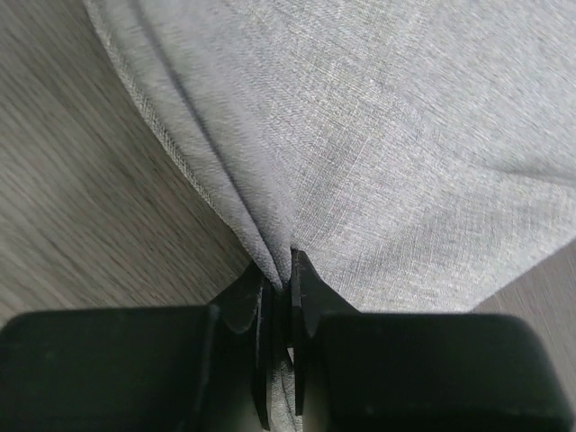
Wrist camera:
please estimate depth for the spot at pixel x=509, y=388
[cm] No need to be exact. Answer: 3 cm
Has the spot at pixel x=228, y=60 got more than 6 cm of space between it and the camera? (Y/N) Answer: Y
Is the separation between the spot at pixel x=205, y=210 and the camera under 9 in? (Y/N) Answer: Y
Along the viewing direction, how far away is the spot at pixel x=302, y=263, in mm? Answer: 124 mm
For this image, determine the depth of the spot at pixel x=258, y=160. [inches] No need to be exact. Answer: 5 in
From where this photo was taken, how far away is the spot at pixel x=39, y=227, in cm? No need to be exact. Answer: 12 cm
